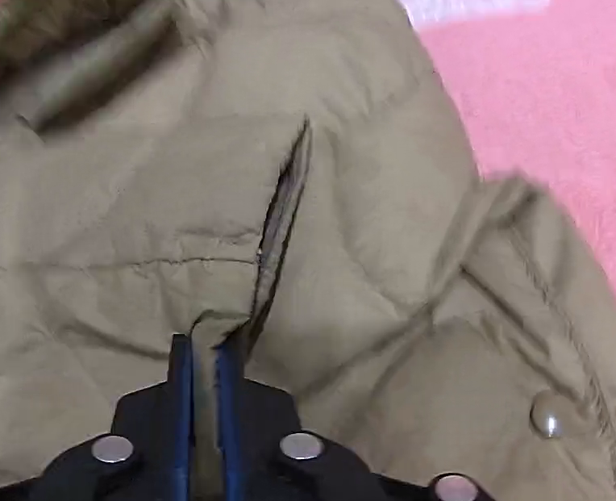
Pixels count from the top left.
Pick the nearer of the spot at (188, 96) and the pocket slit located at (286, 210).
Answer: the pocket slit located at (286, 210)
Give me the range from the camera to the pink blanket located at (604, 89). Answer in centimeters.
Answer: 19.7 centimeters
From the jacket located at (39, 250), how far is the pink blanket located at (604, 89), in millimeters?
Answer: 255 millimeters
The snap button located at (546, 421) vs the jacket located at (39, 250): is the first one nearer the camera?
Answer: yes
